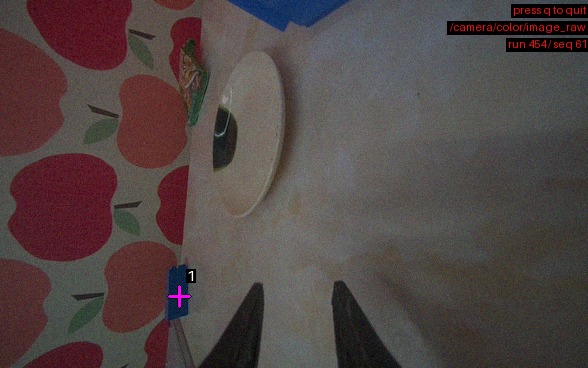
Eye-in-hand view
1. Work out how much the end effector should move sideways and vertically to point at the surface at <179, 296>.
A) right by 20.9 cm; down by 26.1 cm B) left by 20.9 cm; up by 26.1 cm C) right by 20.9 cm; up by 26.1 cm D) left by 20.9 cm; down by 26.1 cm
D)
